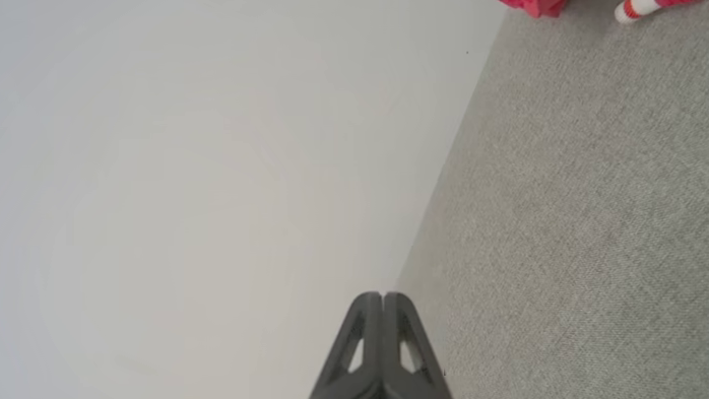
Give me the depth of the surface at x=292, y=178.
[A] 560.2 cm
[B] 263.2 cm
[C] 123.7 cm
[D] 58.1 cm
D
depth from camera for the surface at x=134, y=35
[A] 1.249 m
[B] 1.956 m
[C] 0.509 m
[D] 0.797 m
C
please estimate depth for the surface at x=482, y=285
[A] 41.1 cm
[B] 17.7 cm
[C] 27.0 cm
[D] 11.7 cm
C
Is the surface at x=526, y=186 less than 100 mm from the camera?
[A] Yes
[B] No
B
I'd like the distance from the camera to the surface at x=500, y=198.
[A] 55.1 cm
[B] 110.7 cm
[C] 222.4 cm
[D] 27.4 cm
D
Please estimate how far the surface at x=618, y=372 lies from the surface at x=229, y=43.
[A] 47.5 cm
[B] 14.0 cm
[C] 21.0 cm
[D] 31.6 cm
A
